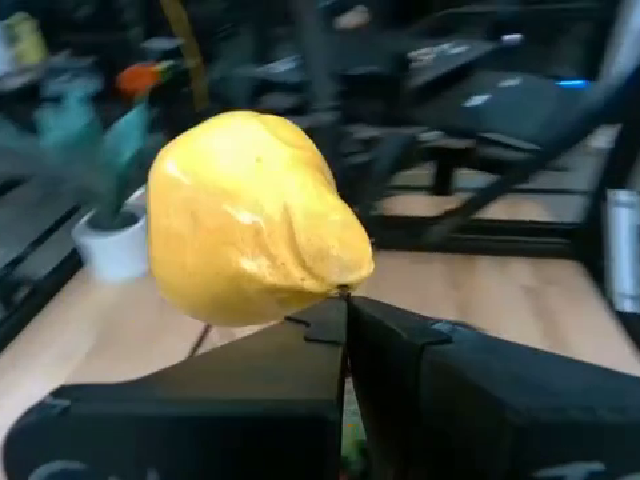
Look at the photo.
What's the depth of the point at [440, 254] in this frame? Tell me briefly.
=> Roughly 25.5 inches.
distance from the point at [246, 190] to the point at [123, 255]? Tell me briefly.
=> Straight line: 20.0 inches.
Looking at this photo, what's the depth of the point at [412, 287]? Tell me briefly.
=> It's 22.8 inches away.
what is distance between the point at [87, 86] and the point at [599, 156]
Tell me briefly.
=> Roughly 70.4 inches.
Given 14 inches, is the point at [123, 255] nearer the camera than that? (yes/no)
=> No.
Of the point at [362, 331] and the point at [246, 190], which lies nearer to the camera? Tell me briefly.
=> The point at [362, 331] is nearer.
